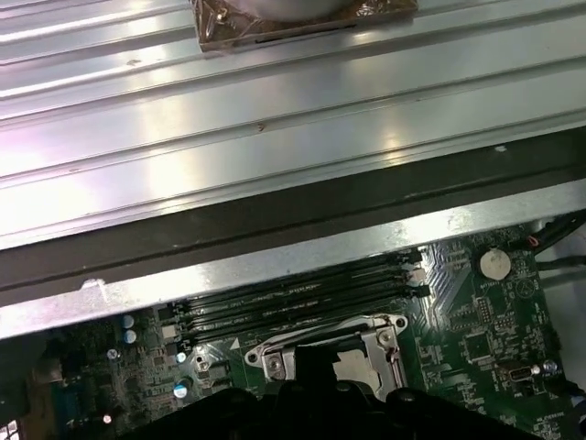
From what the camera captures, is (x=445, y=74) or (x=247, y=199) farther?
(x=445, y=74)

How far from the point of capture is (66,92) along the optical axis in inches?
10.02

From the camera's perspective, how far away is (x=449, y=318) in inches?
9.00

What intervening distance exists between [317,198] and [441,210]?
28 millimetres

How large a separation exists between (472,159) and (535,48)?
26.6 cm

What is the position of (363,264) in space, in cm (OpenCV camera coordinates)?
(4.5, 2.5, 22.7)

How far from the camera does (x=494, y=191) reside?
0.08m

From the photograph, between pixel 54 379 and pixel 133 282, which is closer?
pixel 133 282

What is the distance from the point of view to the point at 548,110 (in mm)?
269

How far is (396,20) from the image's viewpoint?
26.5cm

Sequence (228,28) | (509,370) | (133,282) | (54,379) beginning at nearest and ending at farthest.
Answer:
1. (133,282)
2. (54,379)
3. (509,370)
4. (228,28)

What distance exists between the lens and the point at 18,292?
76 mm

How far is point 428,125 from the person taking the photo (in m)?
0.27

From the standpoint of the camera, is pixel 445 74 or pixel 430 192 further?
pixel 445 74

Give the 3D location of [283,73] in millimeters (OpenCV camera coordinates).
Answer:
(-5, -109, 263)

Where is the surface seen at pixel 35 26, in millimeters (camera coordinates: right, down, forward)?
(-182, -141, 256)

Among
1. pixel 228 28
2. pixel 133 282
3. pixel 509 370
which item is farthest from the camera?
pixel 228 28

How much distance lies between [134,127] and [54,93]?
6.1 cm

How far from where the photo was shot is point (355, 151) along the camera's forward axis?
0.861ft

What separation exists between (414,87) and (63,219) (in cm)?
26.8

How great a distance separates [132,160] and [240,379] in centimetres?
16.5

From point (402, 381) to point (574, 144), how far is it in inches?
7.02

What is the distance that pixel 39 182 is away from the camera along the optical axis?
0.25 m
